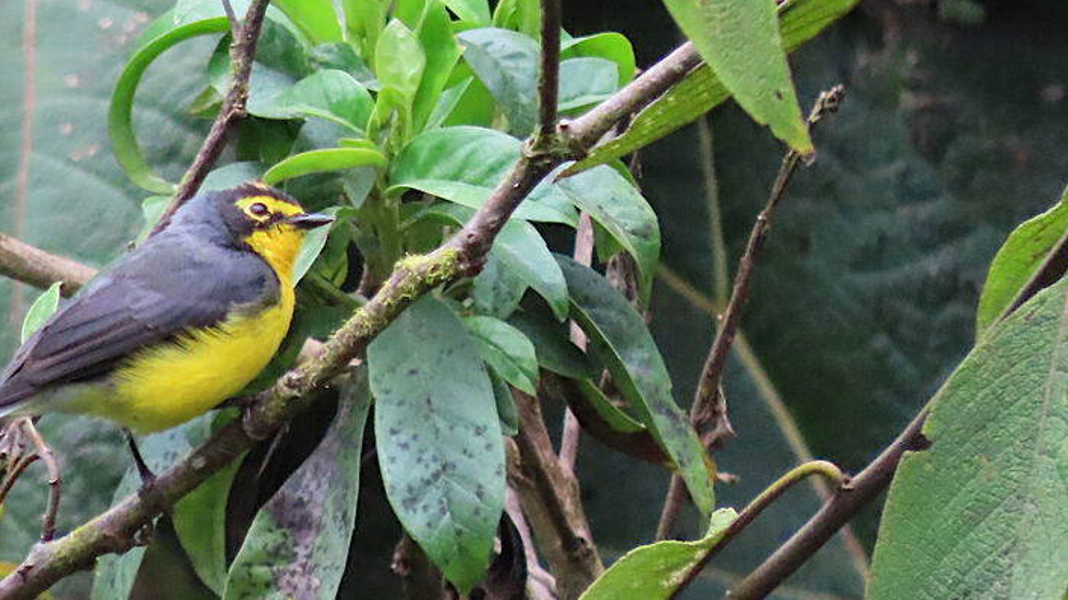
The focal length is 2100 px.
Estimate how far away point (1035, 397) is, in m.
0.276
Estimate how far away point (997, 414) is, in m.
0.277
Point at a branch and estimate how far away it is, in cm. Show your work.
Location: (736, 308)
Opposite edges: (656, 537), (830, 87)
Size in the image = √((830 − 656)² + (537 − 87)²) = 482 px
Physical size ≈ 9.2 cm
Distance from the camera = focal length × physical size ÷ size in the image = 2100 × 9.2 ÷ 482 = 40.1 cm
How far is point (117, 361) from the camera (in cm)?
40.2
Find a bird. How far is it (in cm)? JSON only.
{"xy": [144, 328], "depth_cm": 40.6}
